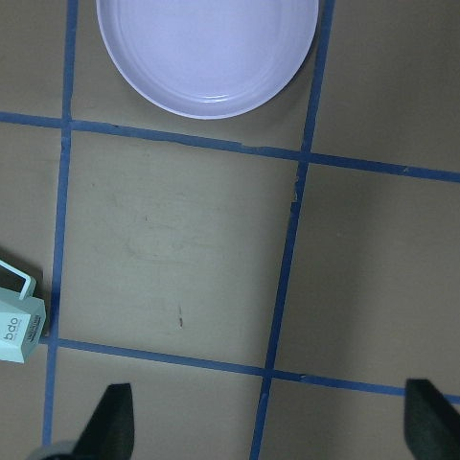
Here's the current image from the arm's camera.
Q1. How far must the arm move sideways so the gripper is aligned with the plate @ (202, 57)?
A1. Left: 0.042 meters.

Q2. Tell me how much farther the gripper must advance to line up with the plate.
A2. 0.288 meters.

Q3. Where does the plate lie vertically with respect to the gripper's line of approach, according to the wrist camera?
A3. Up: 0.192 meters.

